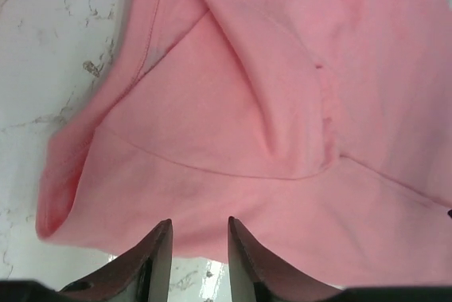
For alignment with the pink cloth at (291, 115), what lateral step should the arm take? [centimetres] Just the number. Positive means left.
-6.7

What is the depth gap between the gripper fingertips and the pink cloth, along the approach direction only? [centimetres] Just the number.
10.3

